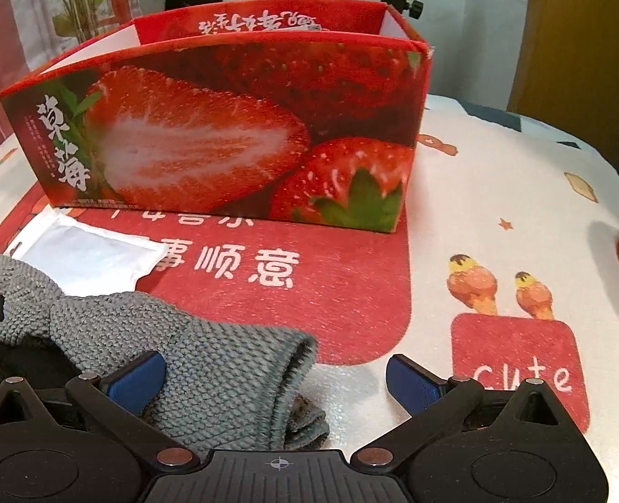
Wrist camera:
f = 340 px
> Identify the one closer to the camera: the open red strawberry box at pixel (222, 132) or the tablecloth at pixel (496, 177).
open red strawberry box
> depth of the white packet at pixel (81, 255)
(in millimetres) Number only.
201
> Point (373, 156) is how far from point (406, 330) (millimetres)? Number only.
97
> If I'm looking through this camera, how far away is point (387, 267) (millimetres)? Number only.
207
